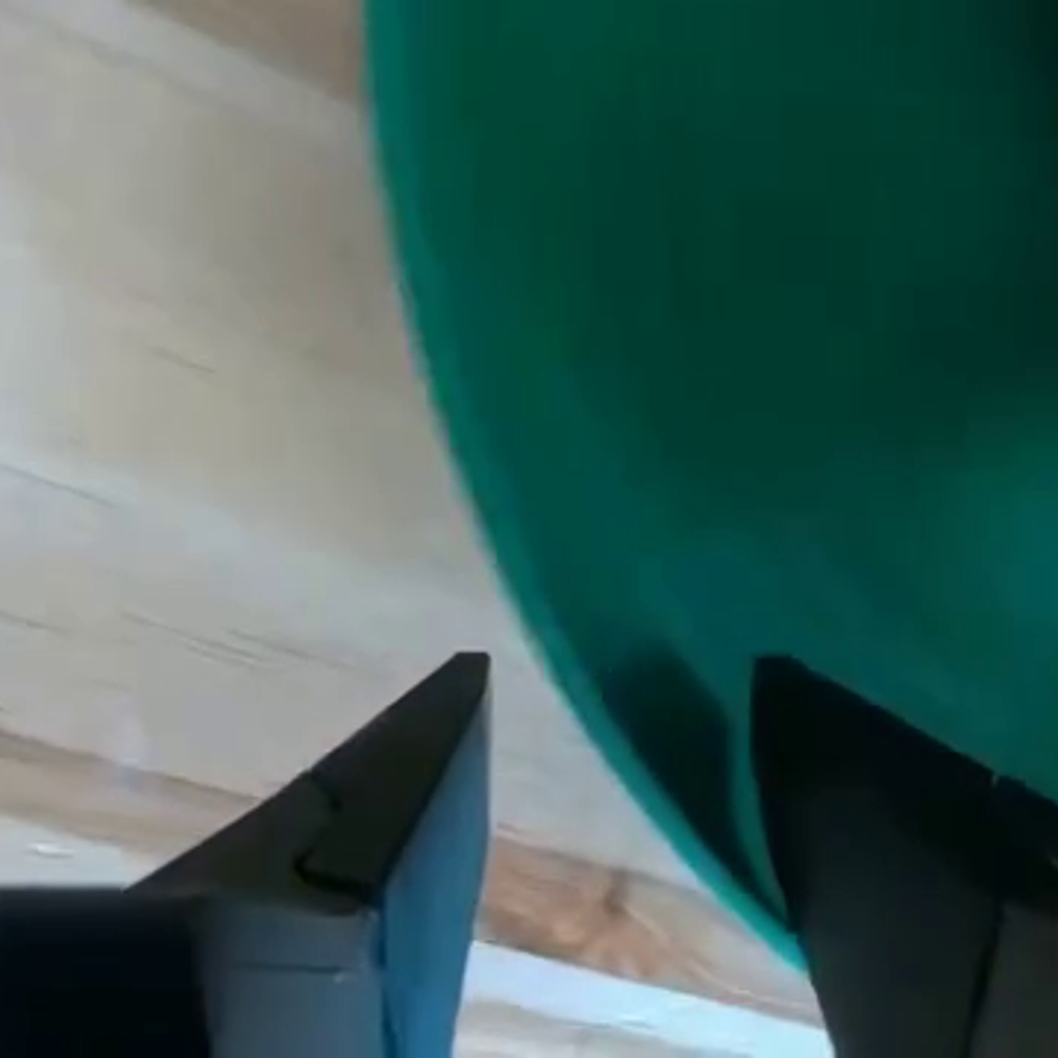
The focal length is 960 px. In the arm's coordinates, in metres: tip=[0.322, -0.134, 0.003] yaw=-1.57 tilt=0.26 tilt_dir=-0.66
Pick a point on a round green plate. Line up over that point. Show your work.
Round green plate: at (821, 454)
Spot straight below the gripper: (639, 702)
Offset right in the image ≈ 0.023 m
Offset up in the image ≈ 0.029 m
Image right, in the arm's axes = (cos(yaw), sin(yaw)) = (cos(-1.57), sin(-1.57)) = (0.001, -1.000)
Image up, in the arm's axes = (-sin(yaw), cos(yaw)) = (1.000, 0.001)
Move = offset right · image right + offset up · image up = 0.023 · (0.001, -1.000) + 0.029 · (1.000, 0.001) = (0.029, -0.023) m
New position = tip + move = (0.322, -0.134) + (0.029, -0.023) = (0.351, -0.157) m
Length of the move = √(0.029² + (-0.023)²) = 0.037 m
Lined up before moving (within 0.02 m)? 0.037 ≥ 0.02, so no
